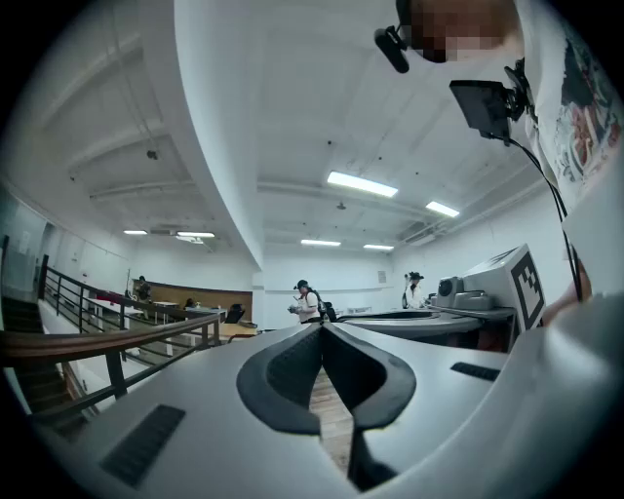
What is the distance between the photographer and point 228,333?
158.7 centimetres

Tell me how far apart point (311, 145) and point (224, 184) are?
70.08 inches

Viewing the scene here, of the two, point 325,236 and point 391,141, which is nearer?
point 391,141

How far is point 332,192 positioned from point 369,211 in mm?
1430

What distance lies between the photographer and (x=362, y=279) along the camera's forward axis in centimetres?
623.0

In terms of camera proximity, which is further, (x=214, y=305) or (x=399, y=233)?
(x=399, y=233)

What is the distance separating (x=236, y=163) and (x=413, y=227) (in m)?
5.722

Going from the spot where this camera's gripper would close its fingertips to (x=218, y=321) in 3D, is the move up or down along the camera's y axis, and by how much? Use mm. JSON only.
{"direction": "down", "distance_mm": 746}

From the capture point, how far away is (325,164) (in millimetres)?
2723

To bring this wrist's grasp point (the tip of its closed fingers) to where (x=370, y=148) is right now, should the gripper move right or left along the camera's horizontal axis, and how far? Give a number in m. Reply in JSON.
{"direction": "right", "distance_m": 0.945}

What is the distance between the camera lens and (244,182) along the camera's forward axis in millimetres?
1989

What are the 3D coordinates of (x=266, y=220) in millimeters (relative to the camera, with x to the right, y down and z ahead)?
(-1615, -928, 4346)

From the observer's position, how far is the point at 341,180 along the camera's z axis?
6.780 ft

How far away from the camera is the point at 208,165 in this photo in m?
0.915

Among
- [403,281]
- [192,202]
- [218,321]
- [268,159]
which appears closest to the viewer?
[218,321]

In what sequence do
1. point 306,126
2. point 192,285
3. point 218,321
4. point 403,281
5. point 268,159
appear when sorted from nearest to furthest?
point 218,321
point 306,126
point 268,159
point 192,285
point 403,281

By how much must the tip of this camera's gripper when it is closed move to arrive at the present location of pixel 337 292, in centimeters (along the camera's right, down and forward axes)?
(73.9, 164.2, 569.0)

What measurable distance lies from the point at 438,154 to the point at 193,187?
5.358 m

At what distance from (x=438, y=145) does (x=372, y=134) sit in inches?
57.38

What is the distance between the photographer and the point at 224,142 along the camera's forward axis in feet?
3.578

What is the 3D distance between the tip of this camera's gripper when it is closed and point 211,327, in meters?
2.523

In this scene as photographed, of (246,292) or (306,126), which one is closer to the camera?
(306,126)

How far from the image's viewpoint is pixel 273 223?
447.2cm

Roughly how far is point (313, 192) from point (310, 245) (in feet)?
8.744

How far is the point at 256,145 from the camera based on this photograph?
2.200m

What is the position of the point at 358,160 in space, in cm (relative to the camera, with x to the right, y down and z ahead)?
(77.9, -181.7, 264.0)

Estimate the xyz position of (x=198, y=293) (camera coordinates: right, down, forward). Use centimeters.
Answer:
(-430.6, 153.5, 430.7)
